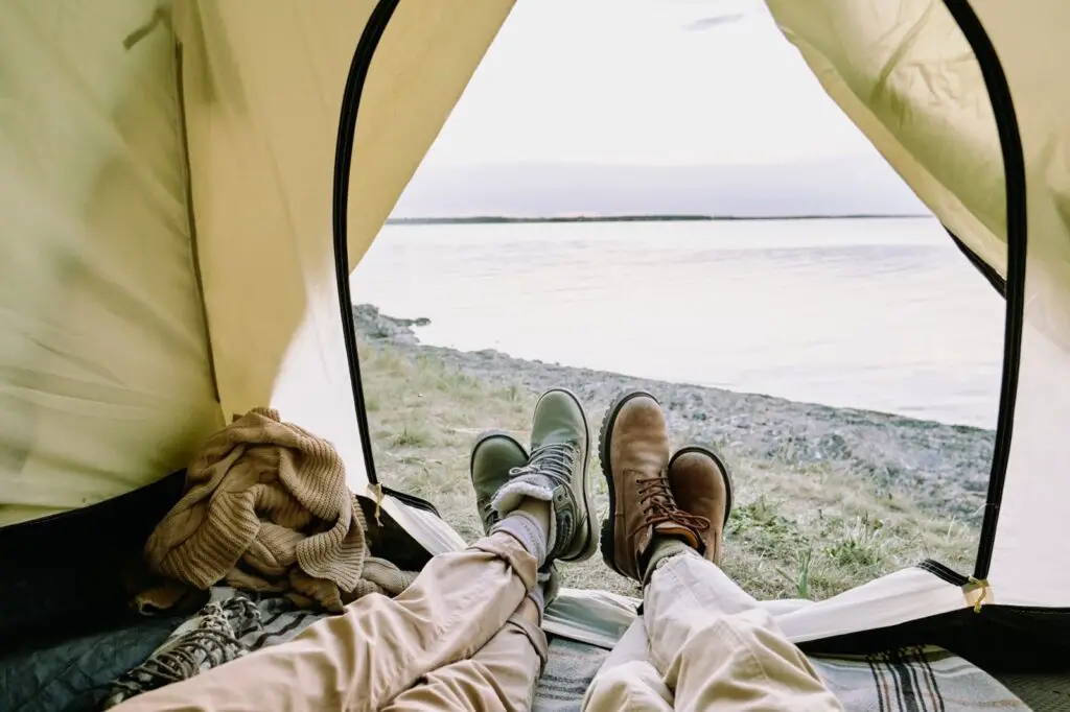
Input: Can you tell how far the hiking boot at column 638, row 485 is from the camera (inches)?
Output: I'd estimate 57 inches.
